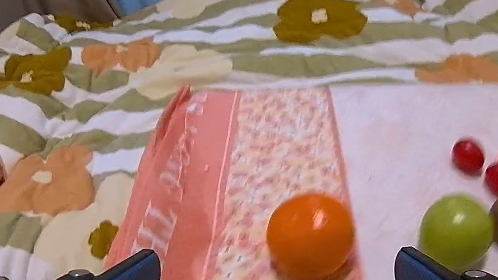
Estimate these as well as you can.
Between the orange at (312, 227) and the floral quilt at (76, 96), the one that comes first in depth is the orange.
To fit around the orange at (312, 227), the fingers should spread 6.0 cm.
Measured in 3D, the distance from the floral quilt at (76, 96) to the green apple at (455, 230) is 94.3 cm.
The green apple at (455, 230) appears at a camera distance of 23.8 cm.
